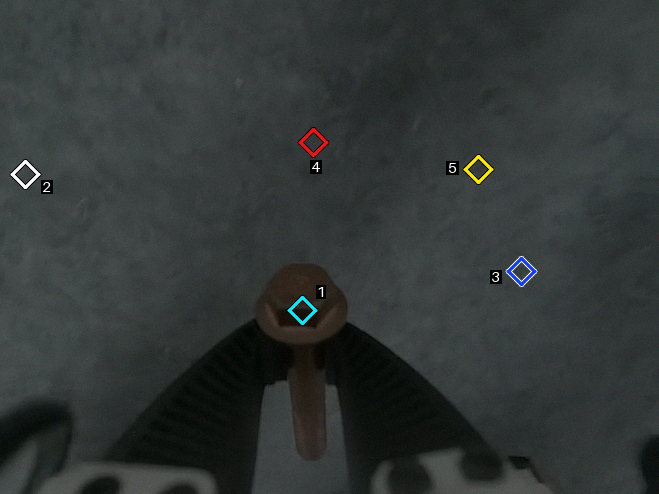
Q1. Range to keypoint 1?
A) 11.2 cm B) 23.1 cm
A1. A

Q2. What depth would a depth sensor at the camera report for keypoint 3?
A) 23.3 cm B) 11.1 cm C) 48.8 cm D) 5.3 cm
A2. A

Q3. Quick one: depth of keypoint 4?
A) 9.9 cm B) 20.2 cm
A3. B

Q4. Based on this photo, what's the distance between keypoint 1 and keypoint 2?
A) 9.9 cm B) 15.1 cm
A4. B

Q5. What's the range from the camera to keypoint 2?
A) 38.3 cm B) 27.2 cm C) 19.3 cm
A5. C

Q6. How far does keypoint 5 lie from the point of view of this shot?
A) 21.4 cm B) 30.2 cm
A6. A

